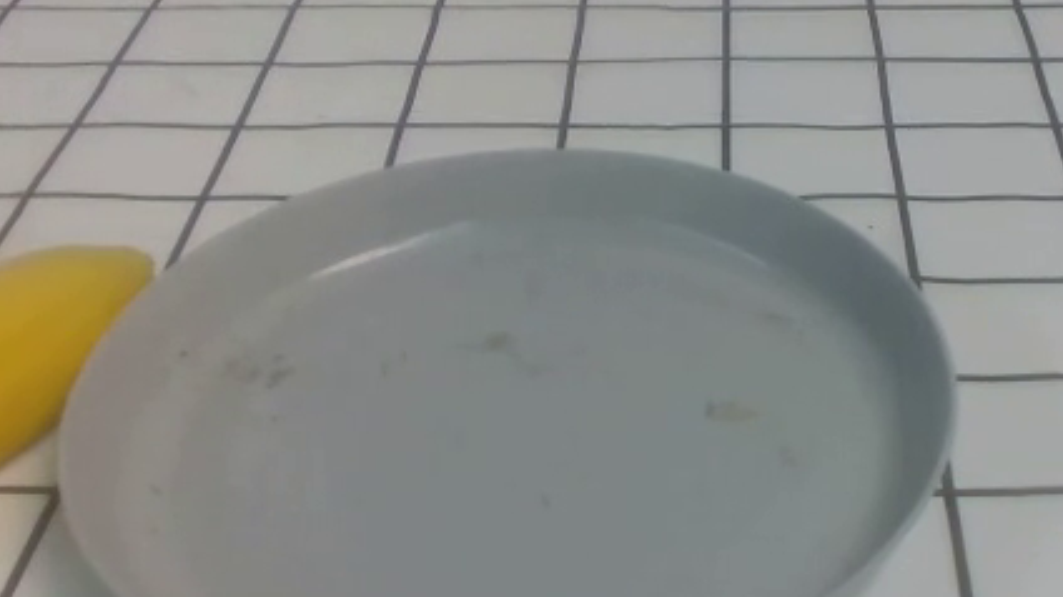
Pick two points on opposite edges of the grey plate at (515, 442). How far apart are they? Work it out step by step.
Physical size ≈ 19.2 cm
Opposite edges: (61, 443), (946, 443)
Size in the image = 946 - 61 = 885 px
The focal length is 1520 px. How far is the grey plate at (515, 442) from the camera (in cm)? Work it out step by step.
Distance from the camera = focal length × physical size / size in the image = 1520 × 19.2 / 885 = 33.0 cm
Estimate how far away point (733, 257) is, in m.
0.408
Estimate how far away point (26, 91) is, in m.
0.497
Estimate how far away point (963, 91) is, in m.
0.501
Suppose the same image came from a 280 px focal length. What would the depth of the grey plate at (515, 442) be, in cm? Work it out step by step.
Distance from the camera = focal length × physical size / size in the image = 280 × 19.2 / 885 = 6.1 cm
